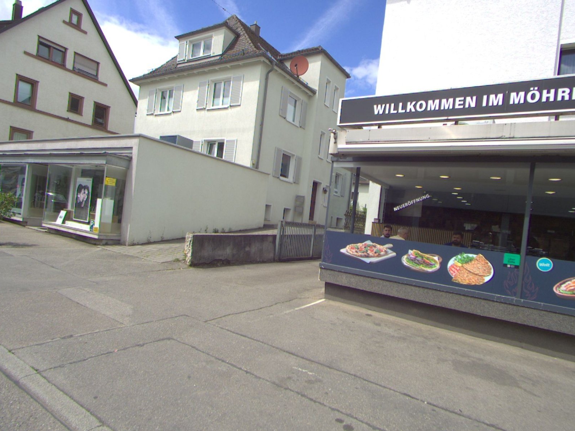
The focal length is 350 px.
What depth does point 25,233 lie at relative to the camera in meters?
11.3

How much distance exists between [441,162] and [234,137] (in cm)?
1209

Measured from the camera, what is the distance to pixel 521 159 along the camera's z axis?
4988mm

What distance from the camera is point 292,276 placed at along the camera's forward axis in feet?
29.5

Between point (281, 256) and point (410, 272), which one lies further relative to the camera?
point (281, 256)

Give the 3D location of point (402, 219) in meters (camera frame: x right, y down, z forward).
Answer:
(3.18, 0.12, 9.66)

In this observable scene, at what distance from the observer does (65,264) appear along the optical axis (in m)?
7.31

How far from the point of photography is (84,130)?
78.0 ft

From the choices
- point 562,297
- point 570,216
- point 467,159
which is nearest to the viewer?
point 562,297

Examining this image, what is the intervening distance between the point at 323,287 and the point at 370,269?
1.95m

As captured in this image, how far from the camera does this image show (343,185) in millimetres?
23123

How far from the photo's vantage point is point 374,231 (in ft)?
28.1

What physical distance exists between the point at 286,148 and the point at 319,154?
2.73m

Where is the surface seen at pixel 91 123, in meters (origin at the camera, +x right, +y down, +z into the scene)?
(-12.97, -5.90, 24.09)

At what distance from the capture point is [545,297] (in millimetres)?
4724

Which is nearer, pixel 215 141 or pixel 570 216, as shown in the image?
pixel 570 216

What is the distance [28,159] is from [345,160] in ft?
38.8

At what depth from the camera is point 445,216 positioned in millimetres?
14678

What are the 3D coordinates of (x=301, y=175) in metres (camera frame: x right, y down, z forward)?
(0.77, -2.07, 18.99)

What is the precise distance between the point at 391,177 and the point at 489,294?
3.40 metres

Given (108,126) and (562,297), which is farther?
(108,126)

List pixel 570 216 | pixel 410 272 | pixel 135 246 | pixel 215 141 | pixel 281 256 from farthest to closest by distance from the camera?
pixel 215 141 → pixel 570 216 → pixel 281 256 → pixel 135 246 → pixel 410 272

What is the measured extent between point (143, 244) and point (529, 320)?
379 inches
